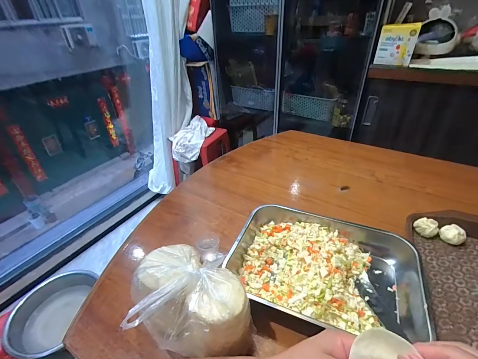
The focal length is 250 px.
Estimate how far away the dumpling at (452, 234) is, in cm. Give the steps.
Endpoints: (438, 234), (466, 234)
Actual size ≈ 4.6 cm
Apparent size = 466 − 438 = 28 px
Distance = focal length × actual size / apparent size = 250 × 4.6 / 28 = 41.1 cm
